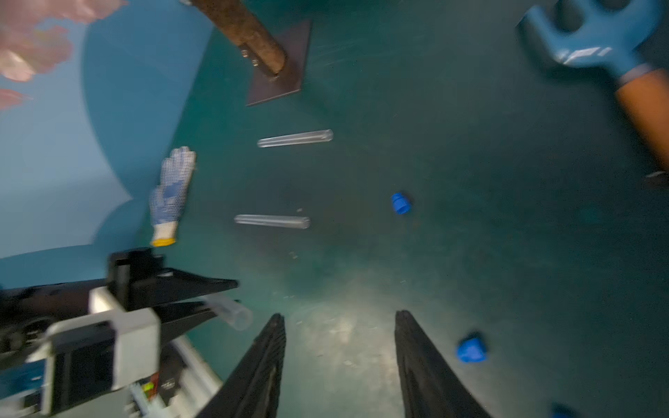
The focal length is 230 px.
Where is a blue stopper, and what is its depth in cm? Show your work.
Location: (470, 350)
Endpoints: (457, 356), (484, 347)
Apparent size = sqrt((484 - 457)^2 + (356 - 347)^2) = 28 px
True size ≈ 2.4 cm
Depth = focal length * true size / apparent size = 230 * 2.4 / 28 = 19.7 cm
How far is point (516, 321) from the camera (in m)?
0.20
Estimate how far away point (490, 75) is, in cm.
25.4
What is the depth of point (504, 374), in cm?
19.3
